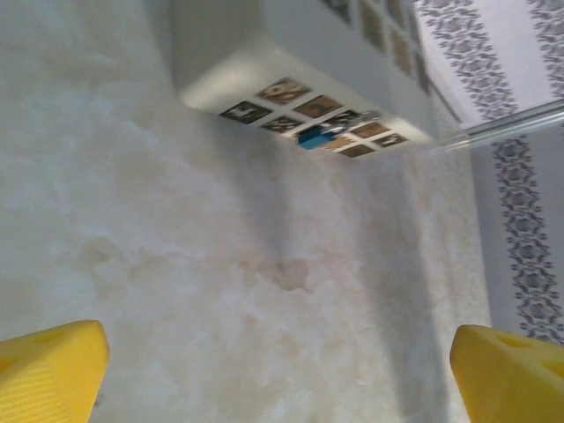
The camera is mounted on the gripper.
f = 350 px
Q1. Please tell me the depth of point <179, 77> as seen from the camera. (Unit: centimetres)
A1. 21.8 cm

Q2. depth of point <147, 55>
(Unit: centimetres)
A2. 21.1 cm

Q3. please estimate depth for point <219, 72>
(Unit: centimetres)
A3. 19.7 cm

Q4. Give me the direct distance from point <219, 72> to point <556, 182>. (Unit: centimetres)
A4. 81.1 cm

Q5. distance camera point <356, 61>
(Unit: centimetres)
A5. 23.0 cm

